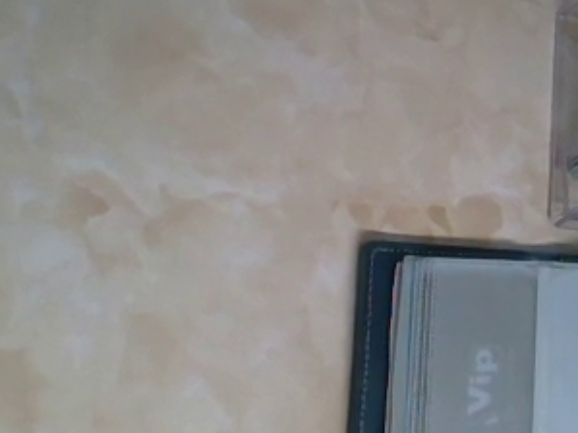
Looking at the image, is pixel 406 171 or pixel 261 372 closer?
pixel 261 372

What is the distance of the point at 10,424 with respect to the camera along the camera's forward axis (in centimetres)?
21.6

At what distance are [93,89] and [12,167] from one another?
0.03 metres

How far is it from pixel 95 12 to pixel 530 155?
0.610ft

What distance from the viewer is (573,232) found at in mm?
331

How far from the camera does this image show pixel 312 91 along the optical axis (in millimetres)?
265

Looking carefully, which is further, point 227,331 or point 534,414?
point 534,414

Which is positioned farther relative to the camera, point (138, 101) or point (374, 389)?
point (374, 389)

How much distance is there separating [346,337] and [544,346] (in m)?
0.09

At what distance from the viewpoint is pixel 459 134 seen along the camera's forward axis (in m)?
0.30

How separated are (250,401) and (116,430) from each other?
0.144ft

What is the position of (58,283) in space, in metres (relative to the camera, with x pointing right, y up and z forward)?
(-0.065, -0.019, 0.223)

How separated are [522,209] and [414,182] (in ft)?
0.19

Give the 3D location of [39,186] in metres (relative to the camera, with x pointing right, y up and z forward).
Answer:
(-0.070, 0.008, 0.221)

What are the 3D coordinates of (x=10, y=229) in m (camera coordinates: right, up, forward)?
(-0.076, -0.003, 0.217)

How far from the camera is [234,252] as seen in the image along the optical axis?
0.819 ft

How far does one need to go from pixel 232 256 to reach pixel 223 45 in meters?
0.07

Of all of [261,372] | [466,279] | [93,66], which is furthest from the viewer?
[466,279]

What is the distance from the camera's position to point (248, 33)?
253 mm

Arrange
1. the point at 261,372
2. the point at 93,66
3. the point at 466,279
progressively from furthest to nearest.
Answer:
the point at 466,279, the point at 261,372, the point at 93,66

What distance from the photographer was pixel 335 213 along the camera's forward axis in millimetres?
269

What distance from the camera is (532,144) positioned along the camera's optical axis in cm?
31.8

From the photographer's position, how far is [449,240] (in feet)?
0.97
